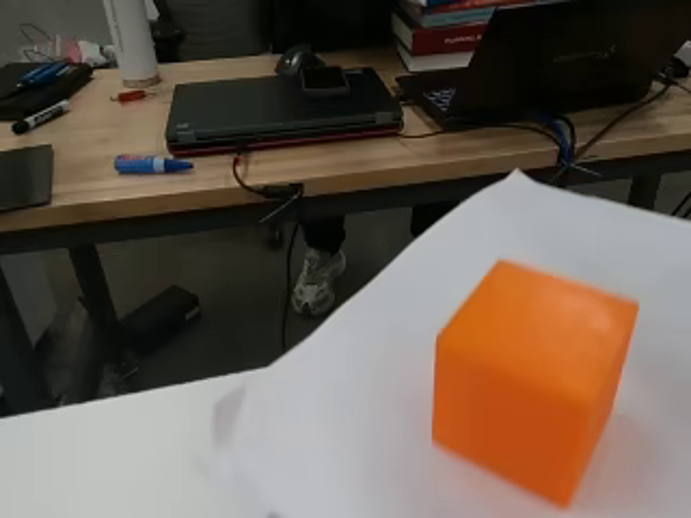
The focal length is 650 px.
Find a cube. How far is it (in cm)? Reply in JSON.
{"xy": [532, 378], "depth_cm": 15.2}
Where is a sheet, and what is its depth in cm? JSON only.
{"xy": [357, 411], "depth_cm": 19.6}
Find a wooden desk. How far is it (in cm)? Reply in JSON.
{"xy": [223, 182], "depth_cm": 92.2}
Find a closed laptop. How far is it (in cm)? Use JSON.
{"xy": [281, 104], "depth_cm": 105.4}
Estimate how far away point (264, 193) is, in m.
0.906
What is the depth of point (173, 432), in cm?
41.0
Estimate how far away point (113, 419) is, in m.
0.419
